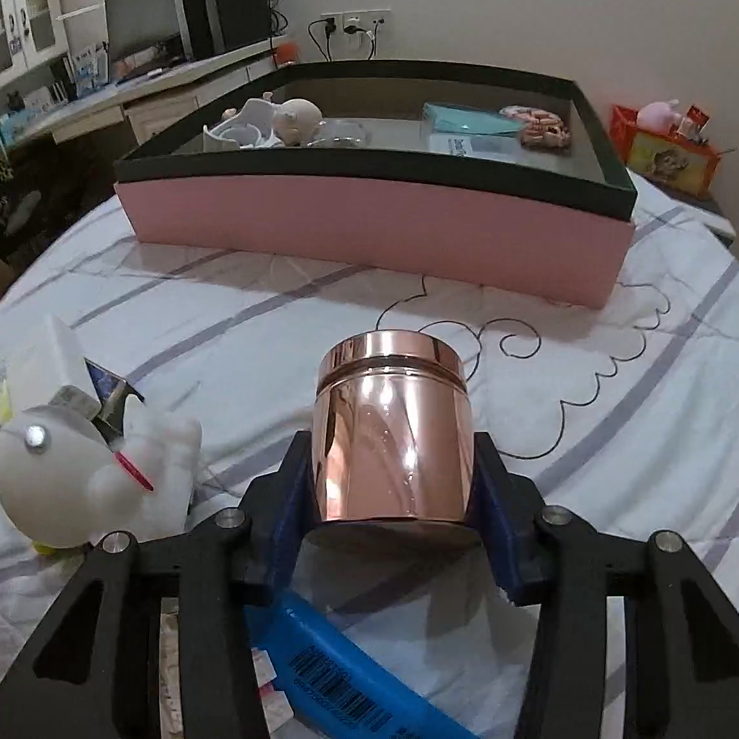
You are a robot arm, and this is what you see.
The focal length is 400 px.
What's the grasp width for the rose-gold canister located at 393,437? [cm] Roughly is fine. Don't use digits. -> Four centimetres
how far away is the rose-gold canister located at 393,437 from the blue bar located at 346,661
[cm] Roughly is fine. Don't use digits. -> Six centimetres
